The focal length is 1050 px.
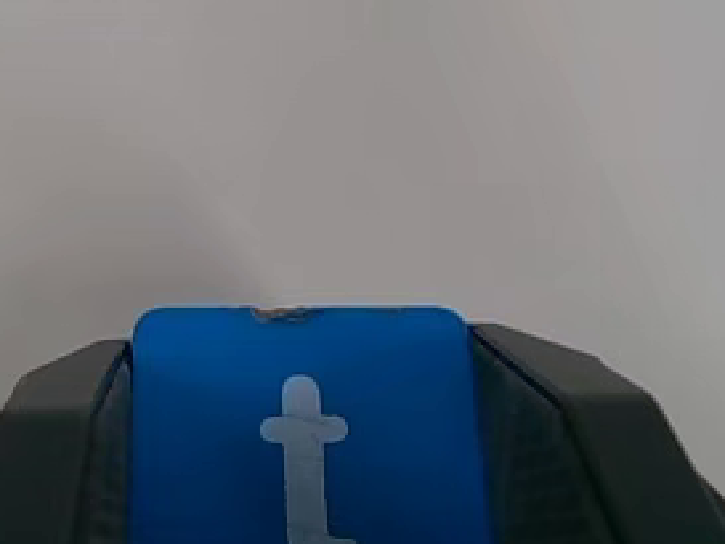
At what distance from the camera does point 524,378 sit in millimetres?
85

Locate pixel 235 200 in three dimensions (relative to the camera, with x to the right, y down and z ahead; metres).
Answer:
(-0.020, -0.011, 0.160)

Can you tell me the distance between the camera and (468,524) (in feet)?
0.302

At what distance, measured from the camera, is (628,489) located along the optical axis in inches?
2.71

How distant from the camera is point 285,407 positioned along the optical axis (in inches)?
3.72

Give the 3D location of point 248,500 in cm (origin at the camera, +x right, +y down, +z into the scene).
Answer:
(-1.0, 2.0, 9.0)

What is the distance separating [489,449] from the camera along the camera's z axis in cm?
9.3

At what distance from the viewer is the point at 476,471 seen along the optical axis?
0.094m

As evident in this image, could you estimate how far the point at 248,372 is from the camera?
0.096 meters

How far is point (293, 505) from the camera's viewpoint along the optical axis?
0.091m

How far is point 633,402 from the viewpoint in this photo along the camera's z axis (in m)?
0.078
